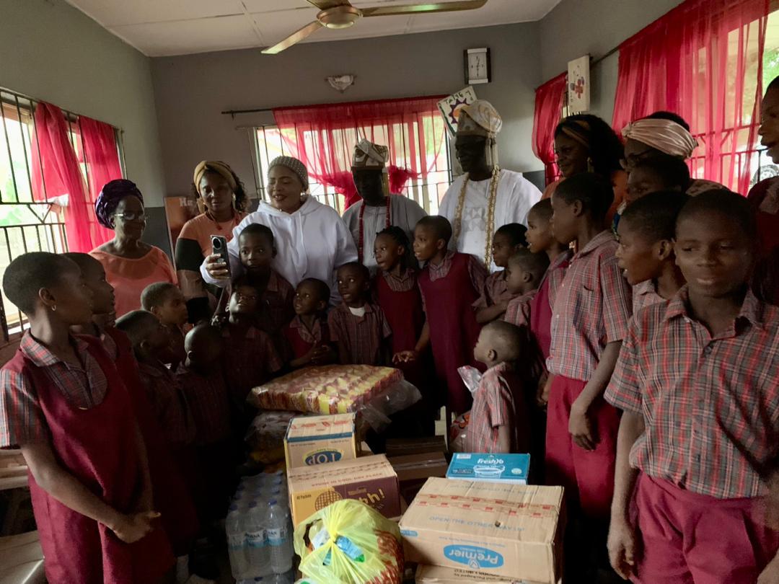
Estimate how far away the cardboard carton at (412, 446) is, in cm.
247.1
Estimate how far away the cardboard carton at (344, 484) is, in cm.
162.7
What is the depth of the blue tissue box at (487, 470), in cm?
165.4
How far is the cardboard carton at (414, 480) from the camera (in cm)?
217.6
